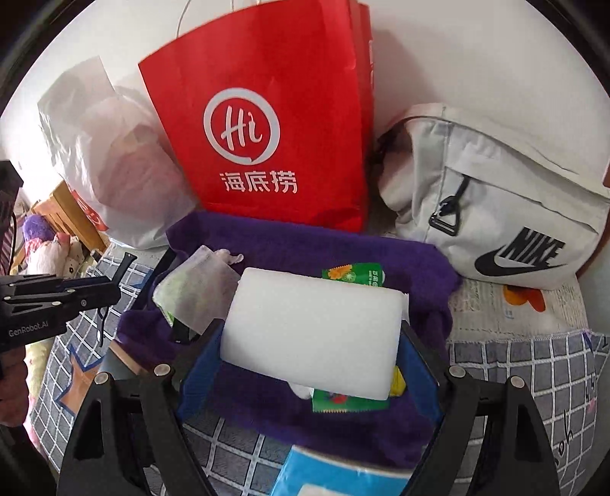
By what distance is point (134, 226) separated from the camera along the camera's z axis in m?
0.274

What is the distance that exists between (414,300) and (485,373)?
0.375ft

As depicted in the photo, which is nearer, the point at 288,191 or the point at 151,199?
the point at 288,191

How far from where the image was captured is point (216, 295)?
23.6cm

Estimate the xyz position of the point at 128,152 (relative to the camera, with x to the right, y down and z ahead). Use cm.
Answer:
(-24.5, -14.5, 22.1)

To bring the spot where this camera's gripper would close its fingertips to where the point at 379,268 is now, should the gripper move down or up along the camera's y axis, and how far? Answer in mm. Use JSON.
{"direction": "up", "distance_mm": 29}

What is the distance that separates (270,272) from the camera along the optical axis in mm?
117

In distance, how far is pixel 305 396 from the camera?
17.0 cm

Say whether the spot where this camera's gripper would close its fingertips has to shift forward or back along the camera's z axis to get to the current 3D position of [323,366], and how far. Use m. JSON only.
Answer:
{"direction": "back", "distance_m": 0.038}

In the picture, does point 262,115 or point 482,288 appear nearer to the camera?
point 262,115

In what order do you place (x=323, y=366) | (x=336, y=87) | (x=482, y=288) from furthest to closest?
1. (x=482, y=288)
2. (x=336, y=87)
3. (x=323, y=366)

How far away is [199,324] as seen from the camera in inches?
8.57

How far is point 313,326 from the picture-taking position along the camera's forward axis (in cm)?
10.0

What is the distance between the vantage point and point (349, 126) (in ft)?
0.568

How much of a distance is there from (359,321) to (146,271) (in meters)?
0.346

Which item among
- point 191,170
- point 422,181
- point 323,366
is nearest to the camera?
point 323,366

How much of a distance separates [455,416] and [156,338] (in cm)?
29.9

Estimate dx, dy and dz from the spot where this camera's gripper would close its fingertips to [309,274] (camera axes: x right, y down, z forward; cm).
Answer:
(-0.1, -2.0, 13.4)

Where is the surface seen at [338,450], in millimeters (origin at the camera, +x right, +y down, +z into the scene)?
(20, 135, 126)

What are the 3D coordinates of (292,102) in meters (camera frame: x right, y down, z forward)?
(-0.014, -0.131, 0.164)

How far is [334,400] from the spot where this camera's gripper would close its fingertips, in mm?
65

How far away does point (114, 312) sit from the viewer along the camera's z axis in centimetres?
26.4

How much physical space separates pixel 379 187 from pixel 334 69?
0.141 meters

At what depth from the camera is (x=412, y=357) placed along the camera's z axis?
0.084 m

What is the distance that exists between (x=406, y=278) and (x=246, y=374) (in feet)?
0.608

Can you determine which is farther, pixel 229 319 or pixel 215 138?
pixel 215 138
